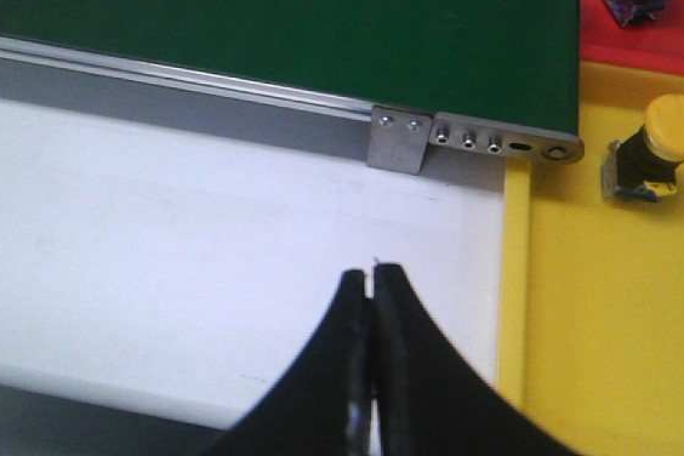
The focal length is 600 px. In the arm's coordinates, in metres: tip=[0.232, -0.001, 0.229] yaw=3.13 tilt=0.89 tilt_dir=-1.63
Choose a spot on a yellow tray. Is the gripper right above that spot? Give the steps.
Yellow tray: at (628, 353)
Where the gripper would land: (356, 430)
Gap right in the image ~ 0.150 m
Gap up in the image ~ 0.038 m
Image right, in the arm's axes = (cos(yaw), sin(yaw)) = (cos(3.13), sin(3.13)) = (-1.000, 0.012)
Image up, in the arm's axes = (-sin(yaw), cos(yaw)) = (-0.012, -1.000)
Move = gap right * image right + gap up * image up = 0.150 * (-1.000, 0.012) + 0.038 * (-0.012, -1.000) = (-0.150, -0.036) m
New position = tip + move = (0.232, -0.001) + (-0.150, -0.036) = (0.082, -0.037) m
Distance to move = sqrt((-0.150)**2 + (-0.036)**2) = 0.154 m
Lined up (within 0.02 m)? 0.154 >= 0.02, so no
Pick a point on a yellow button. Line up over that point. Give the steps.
Yellow button: at (682, 127)
Where the gripper would land: (356, 430)
Gap right in the image ~ 0.168 m
Gap up in the image ~ 0.136 m
Image right, in the arm's axes = (cos(yaw), sin(yaw)) = (cos(3.13), sin(3.13)) = (-1.000, 0.012)
Image up, in the arm's axes = (-sin(yaw), cos(yaw)) = (-0.012, -1.000)
Move = gap right * image right + gap up * image up = 0.168 * (-1.000, 0.012) + 0.136 * (-0.012, -1.000) = (-0.170, -0.134) m
New position = tip + move = (0.232, -0.001) + (-0.170, -0.134) = (0.062, -0.135) m
Distance to move = sqrt((-0.170)**2 + (-0.134)**2) = 0.216 m
Lined up to begin with (within 0.02 m)? 0.216 >= 0.02, so no
